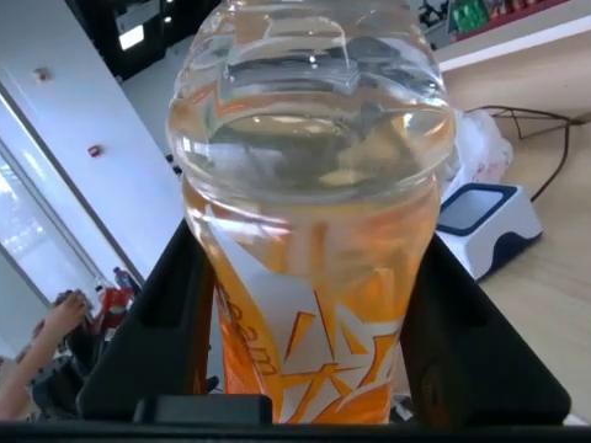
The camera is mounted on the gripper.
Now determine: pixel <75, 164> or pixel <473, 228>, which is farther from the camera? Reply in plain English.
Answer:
It's pixel <75, 164>.
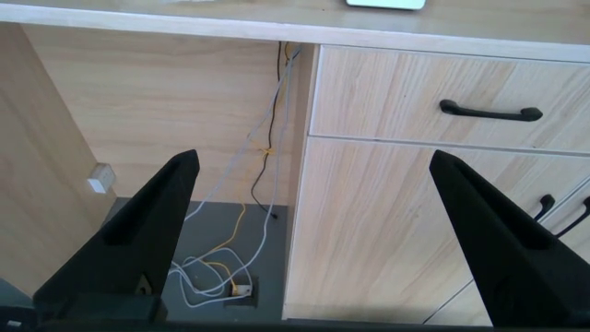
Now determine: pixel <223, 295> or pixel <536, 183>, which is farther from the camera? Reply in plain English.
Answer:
It's pixel <223, 295>.
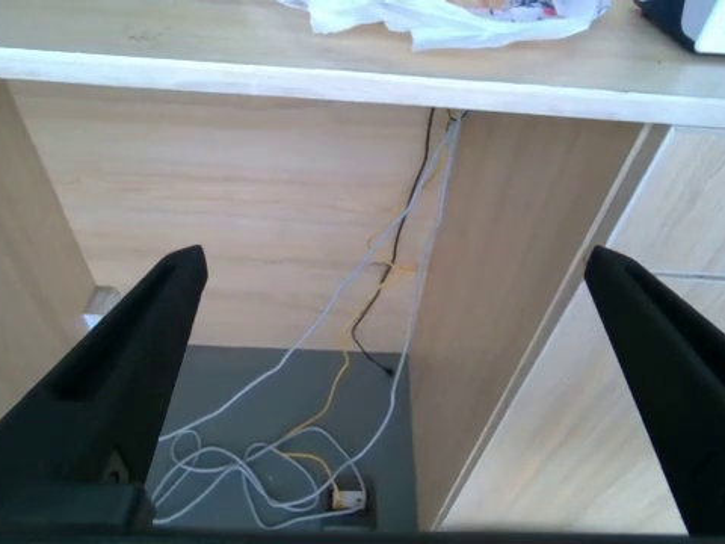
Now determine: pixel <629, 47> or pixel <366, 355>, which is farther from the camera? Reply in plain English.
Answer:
It's pixel <366, 355>.
